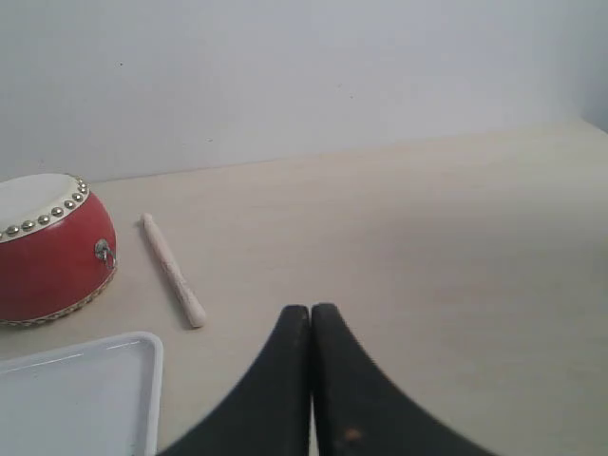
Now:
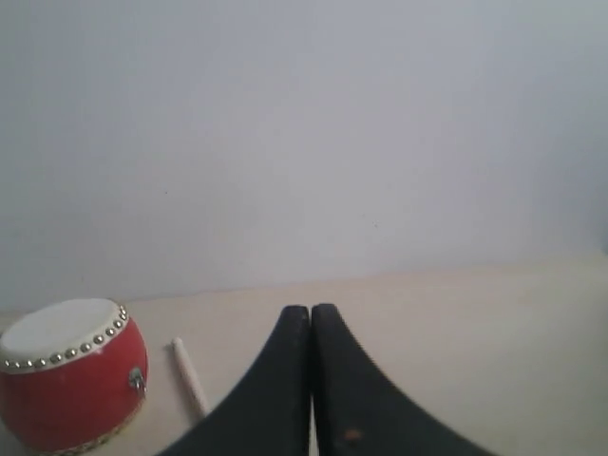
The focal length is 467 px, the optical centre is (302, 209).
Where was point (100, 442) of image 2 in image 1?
[72, 311]
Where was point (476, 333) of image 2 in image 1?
[449, 202]
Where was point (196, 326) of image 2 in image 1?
[166, 203]
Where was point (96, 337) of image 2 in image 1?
[54, 210]
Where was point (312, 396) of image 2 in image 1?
on the gripper
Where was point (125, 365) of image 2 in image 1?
[90, 237]
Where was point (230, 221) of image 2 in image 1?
[195, 94]
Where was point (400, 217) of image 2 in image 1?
[378, 87]
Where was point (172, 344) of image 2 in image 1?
[142, 220]
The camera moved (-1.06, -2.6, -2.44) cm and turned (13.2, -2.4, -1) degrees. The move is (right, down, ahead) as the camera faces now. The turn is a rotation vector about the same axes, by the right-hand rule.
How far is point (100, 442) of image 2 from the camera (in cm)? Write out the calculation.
Same point in image 1: (72, 311)
Lens distortion: small
With the camera's turn undone = (72, 311) rotated by (-13.2, 2.4, 1) degrees = (76, 424)
Disparity in x = 76 - 100 = -24 px
Pixels from centre = 76 - 302 = -226 px
Depth = (focal length × move right - pixels from centre × move ahead) / disparity = (467 × (-1.06) - (-226) × (-2.44)) / (-24) = (-495.02 - 551.44) / (-24) = -1046.46 / (-24) = 43.6 cm
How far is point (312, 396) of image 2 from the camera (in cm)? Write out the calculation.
Same point in image 1: it moves with the camera, so can't triangulate
Depth ≈ 10.6 cm
